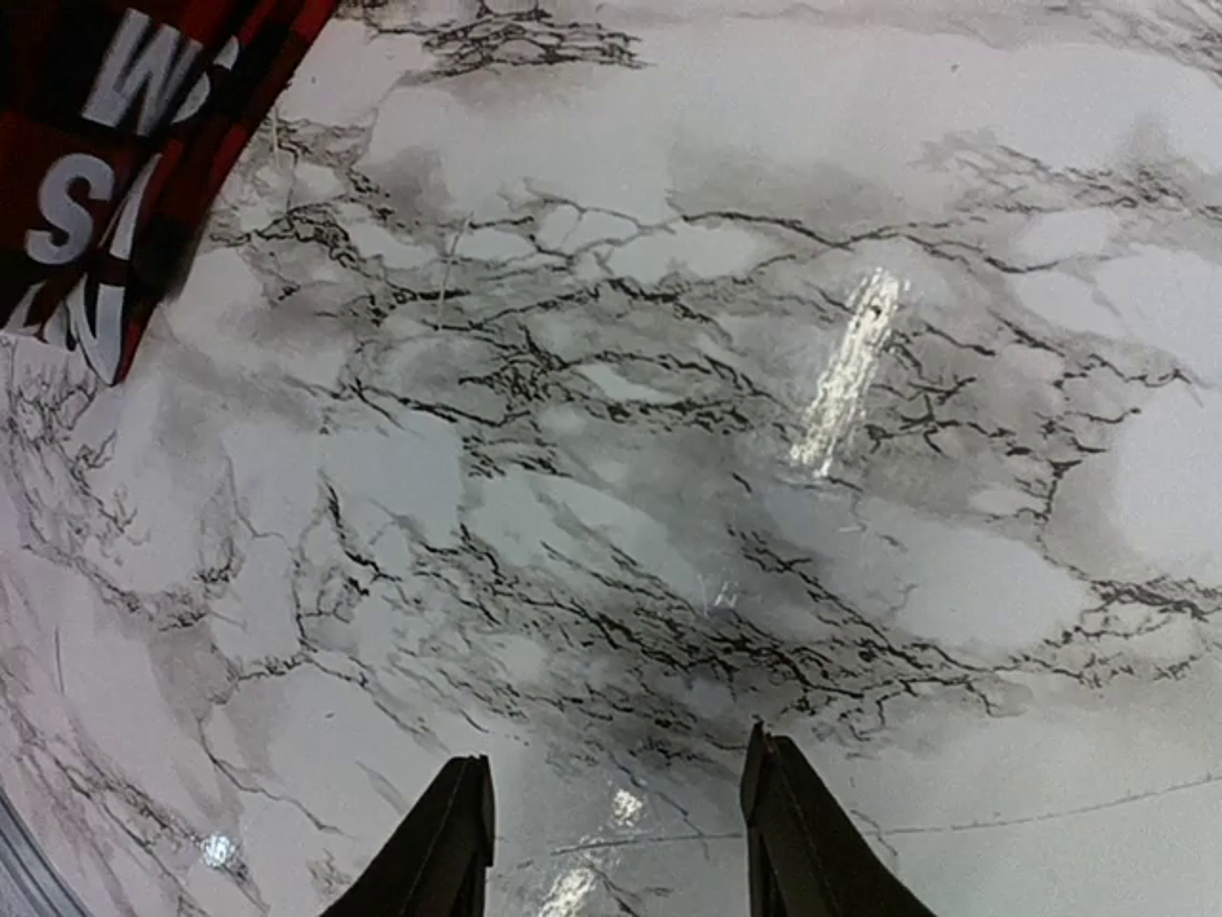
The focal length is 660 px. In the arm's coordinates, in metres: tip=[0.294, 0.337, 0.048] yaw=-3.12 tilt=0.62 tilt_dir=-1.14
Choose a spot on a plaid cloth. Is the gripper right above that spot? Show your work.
Plaid cloth: pixel (134, 100)
Spot straight below the gripper: (651, 718)
Offset right in the image ≈ -0.144 m
Offset up in the image ≈ 0.166 m
Image right, in the arm's axes = (cos(yaw), sin(yaw)) = (cos(-3.12), sin(-3.12)) = (-1.000, -0.022)
Image up, in the arm's axes = (-sin(yaw), cos(yaw)) = (0.022, -1.000)
Move = offset right * image right + offset up * image up = -0.144 * (-1.000, -0.022) + 0.166 * (0.022, -1.000) = (0.148, -0.163) m
Goal = tip + move = (0.294, 0.337) + (0.148, -0.163) = (0.442, 0.174) m
Length of the move = sqrt(0.148^2 + (-0.163)^2) = 0.220 m
Lined up (within 0.02 m)? 0.220 >= 0.02, so no
